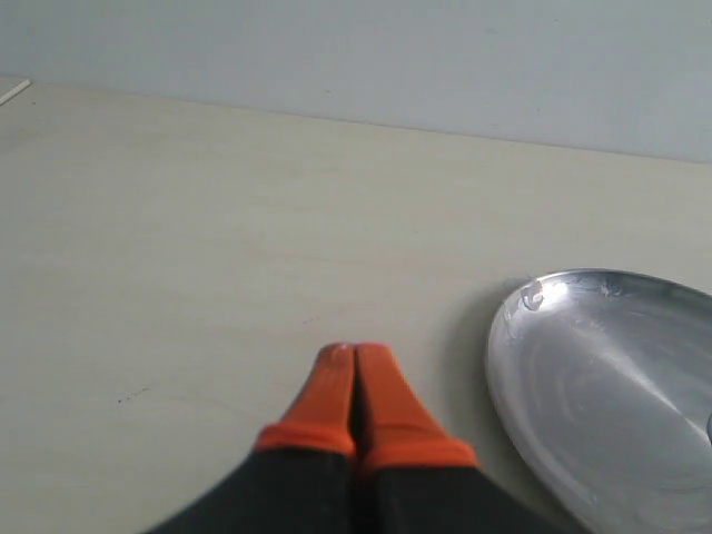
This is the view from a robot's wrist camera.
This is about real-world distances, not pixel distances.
Distance between the spot at [683, 210] and the spot at [39, 96] please
No need to be exact. Answer: Approx. 70 cm.
Does the spot at [646, 352] appear closer to the camera than the spot at [295, 413] in this picture? Yes or no? Answer: No.
How far from the camera would you say the spot at [547, 346] is? No need to be exact. Answer: Approx. 37 cm.
Which one is closer up, the spot at [295, 135] or the spot at [128, 204]? Answer: The spot at [128, 204].
